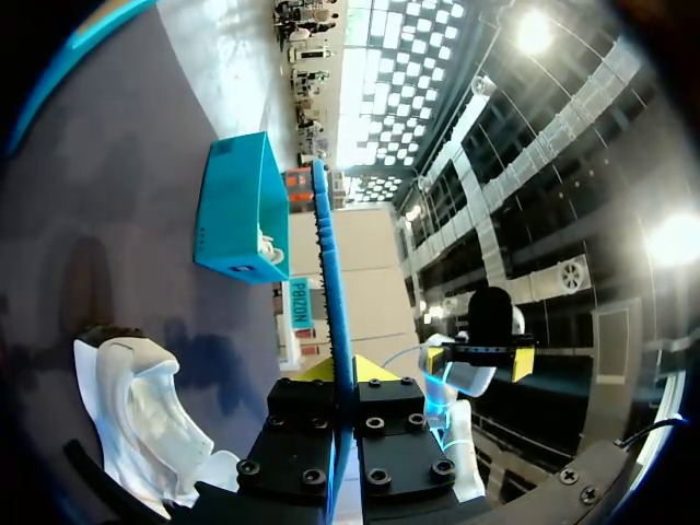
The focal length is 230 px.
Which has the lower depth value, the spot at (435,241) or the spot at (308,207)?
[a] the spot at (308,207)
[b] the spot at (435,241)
a
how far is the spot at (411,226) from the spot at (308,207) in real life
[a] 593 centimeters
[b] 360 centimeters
a
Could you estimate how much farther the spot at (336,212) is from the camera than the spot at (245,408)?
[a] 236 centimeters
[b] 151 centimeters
a
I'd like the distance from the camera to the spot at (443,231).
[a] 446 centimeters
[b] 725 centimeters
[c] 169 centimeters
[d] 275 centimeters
b
